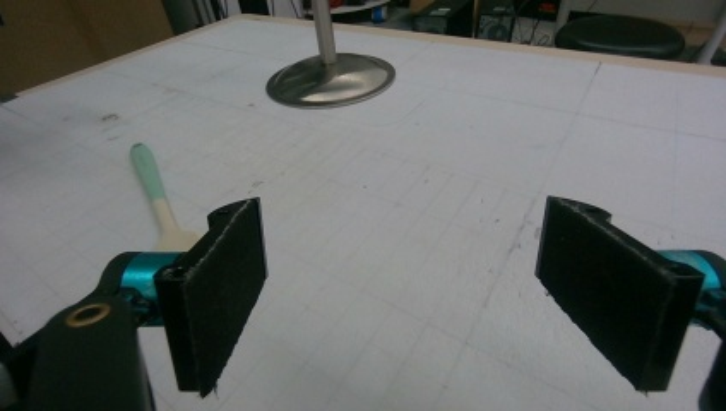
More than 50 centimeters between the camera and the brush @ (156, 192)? No.
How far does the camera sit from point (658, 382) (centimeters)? 6.9 centimeters.
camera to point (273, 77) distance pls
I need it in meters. 0.435 meters.
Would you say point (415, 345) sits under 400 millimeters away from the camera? Yes.
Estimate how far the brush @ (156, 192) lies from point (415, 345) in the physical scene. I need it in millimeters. 227 millimeters.
